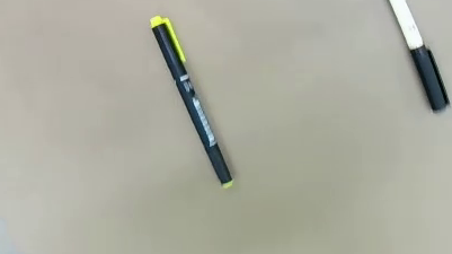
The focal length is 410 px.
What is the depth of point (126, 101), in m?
0.304
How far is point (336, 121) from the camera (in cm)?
28.6
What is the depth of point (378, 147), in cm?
28.8
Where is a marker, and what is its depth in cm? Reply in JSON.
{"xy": [161, 25], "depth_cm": 27.6}
